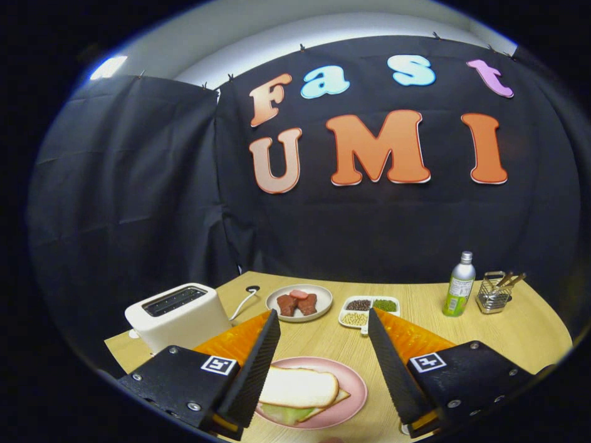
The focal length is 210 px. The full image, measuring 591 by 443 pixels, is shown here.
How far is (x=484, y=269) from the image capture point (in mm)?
512

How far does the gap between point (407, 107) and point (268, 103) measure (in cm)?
71.2

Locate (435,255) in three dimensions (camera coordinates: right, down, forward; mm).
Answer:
(518, 143, 627)

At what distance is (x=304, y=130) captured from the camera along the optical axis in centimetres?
84.9

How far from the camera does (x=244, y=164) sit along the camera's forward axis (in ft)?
3.575

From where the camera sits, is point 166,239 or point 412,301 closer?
point 412,301

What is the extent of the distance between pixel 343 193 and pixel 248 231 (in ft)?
1.962

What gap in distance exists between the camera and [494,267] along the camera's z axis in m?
0.487

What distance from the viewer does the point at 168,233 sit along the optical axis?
93.0cm

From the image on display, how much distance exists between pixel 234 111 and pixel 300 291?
1.202 metres

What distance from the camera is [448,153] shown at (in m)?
0.545

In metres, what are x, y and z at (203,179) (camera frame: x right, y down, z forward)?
(-0.545, -0.283, 1.110)

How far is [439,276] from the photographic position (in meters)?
0.625

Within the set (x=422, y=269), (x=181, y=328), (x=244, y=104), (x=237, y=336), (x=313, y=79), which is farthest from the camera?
(x=244, y=104)

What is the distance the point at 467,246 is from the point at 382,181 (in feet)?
1.427

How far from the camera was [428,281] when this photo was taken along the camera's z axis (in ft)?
2.128

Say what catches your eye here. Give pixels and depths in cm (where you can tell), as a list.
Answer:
- green-labelled bottle (460, 285): 34.6 cm
- leafy greens (282, 413)
- white toaster (178, 314): 28.7 cm
- pink plate (355, 395)
- wire basket (496, 291)

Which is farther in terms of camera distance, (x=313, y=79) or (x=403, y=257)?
(x=313, y=79)
